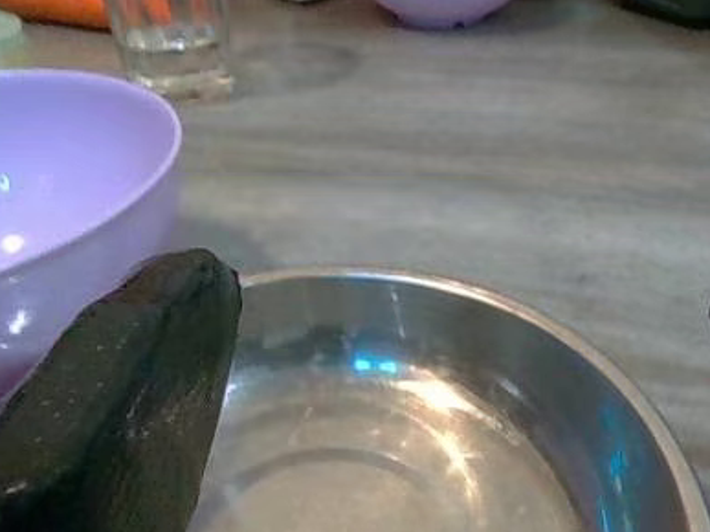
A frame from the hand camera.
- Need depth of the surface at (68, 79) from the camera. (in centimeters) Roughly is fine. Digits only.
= 26
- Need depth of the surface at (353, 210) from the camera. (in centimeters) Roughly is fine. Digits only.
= 30
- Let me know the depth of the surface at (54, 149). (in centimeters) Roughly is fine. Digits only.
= 26
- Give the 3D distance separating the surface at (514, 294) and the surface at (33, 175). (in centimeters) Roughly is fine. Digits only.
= 17
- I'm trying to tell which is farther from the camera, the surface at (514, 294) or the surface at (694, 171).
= surface at (694, 171)
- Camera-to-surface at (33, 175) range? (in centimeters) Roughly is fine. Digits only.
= 26
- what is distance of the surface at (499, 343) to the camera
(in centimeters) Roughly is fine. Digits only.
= 19
